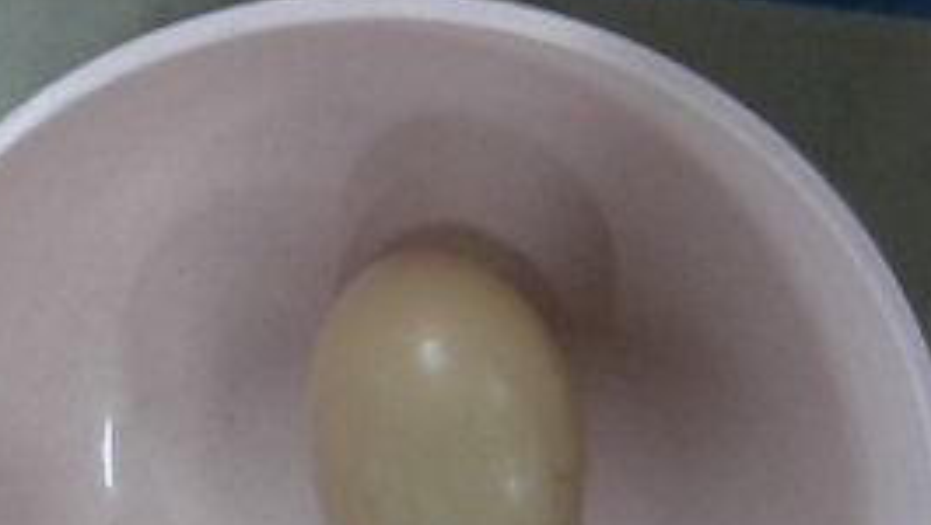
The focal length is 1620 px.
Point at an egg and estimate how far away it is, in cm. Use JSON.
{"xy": [442, 407], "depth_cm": 22.7}
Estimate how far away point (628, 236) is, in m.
0.228
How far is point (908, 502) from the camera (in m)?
0.208
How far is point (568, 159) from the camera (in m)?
0.223
